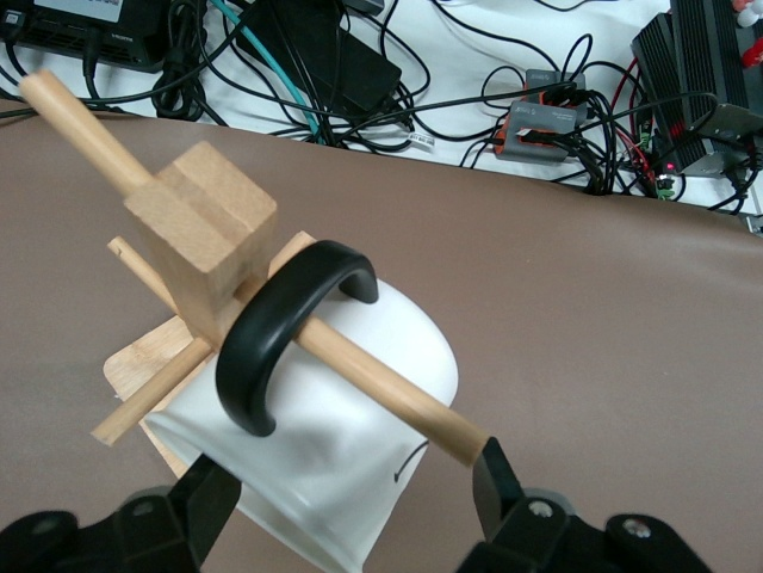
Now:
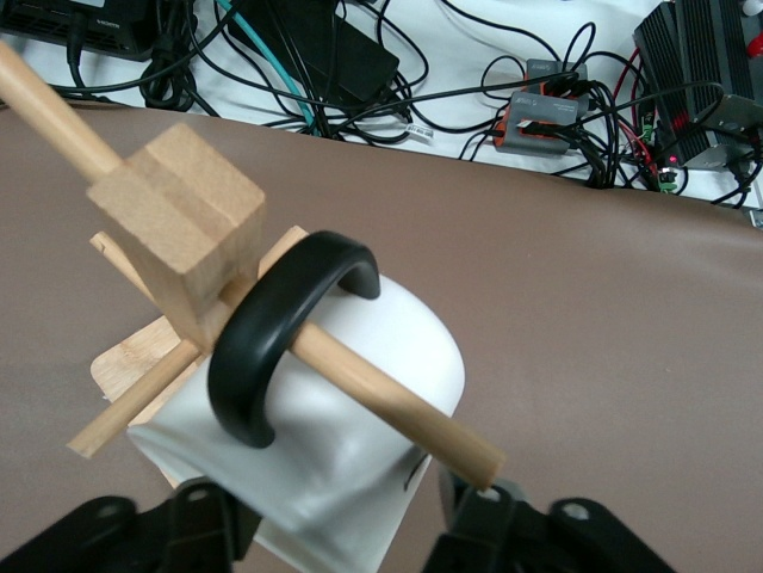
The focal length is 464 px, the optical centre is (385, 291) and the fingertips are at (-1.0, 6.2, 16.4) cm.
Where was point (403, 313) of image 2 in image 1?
[400, 315]
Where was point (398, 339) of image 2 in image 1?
[396, 334]
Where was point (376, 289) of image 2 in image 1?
[374, 294]
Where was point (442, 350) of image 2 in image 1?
[437, 351]
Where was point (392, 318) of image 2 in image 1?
[390, 319]
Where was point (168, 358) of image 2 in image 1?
[181, 356]
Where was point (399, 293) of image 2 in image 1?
[397, 297]
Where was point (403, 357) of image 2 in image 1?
[400, 351]
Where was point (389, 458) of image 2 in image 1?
[387, 446]
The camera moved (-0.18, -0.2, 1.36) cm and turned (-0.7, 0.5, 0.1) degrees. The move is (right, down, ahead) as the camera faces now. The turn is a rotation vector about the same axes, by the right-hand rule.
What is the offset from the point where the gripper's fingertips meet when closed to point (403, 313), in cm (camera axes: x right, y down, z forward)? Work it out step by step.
Match in image 1: (400, 315)
Lens distortion: small
Corrected for the turn = (400, 315) rotated by (0.7, -0.5, -0.1) degrees = (396, 309)
Disparity in x = 396 − 403 = -7 px, too small to triangulate
Depth ≈ 15.2 cm
Right of the camera = (x − centre x) × depth ÷ focal length = (403 − 385) × 15.2 ÷ 464 = 0.6 cm
Down from the camera = (y − centre y) × depth ÷ focal length = (313 − 291) × 15.2 ÷ 464 = 0.7 cm
Offset = (right, down, depth) − fingertips = (0.6, 0.7, 15.2) − (-1.0, 6.2, 16.4) = (1.6, -5.5, -1.2) cm
Would the fingertips close on that exact spot? no
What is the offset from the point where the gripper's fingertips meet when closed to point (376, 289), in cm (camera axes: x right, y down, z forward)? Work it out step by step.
Match in image 1: (374, 294)
Lens distortion: small
Corrected for the turn = (374, 294) rotated by (0.7, -0.5, -0.1) degrees = (370, 288)
Disparity in x = 370 − 376 = -6 px, too small to triangulate
Depth ≈ 14.4 cm
Right of the camera = (x − centre x) × depth ÷ focal length = (376 − 385) × 14.4 ÷ 464 = -0.3 cm
Down from the camera = (y − centre y) × depth ÷ focal length = (289 − 291) × 14.4 ÷ 464 = -0.1 cm
Offset = (right, down, depth) − fingertips = (-0.3, -0.1, 14.4) − (-1.0, 6.2, 16.4) = (0.7, -6.3, -2.0) cm
Would the fingertips close on that exact spot? no
